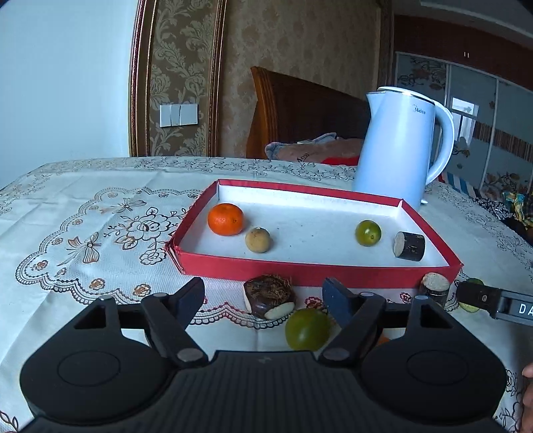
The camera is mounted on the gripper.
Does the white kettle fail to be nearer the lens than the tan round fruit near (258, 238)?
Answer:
yes
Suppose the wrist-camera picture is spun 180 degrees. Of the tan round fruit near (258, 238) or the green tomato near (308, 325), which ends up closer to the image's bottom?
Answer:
the tan round fruit
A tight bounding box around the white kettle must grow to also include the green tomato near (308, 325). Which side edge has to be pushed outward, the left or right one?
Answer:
left
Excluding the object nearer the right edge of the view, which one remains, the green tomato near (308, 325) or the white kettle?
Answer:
the green tomato
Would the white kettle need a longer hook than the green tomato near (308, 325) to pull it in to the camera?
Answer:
yes
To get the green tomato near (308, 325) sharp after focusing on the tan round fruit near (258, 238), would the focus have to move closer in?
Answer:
yes
